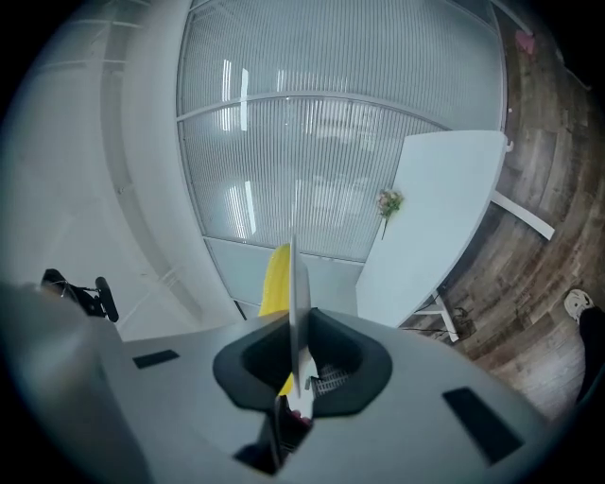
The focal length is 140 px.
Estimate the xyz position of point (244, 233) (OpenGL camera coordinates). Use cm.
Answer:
(-51.2, 6.2, -117.3)

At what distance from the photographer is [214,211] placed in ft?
3.63

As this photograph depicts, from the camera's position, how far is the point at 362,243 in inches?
39.96

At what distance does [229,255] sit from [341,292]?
1201mm

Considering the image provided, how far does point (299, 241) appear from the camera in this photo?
3.653 feet

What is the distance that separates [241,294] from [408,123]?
2.29 meters

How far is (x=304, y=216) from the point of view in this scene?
3.240ft

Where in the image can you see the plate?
(293,274)

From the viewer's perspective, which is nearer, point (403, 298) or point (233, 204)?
point (403, 298)

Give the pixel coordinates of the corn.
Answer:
(275,280)

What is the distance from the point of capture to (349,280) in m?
1.23

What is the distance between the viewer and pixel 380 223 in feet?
2.98

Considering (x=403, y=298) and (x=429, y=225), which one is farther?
(x=403, y=298)

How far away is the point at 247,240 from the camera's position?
121.4 cm

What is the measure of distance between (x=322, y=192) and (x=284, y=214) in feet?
1.04

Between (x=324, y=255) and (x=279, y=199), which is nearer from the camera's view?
(x=279, y=199)

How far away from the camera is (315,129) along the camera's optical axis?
0.67 metres

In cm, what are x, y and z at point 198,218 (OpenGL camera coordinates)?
(-101.4, 20.5, -117.8)

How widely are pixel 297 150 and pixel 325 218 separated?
47.1 centimetres
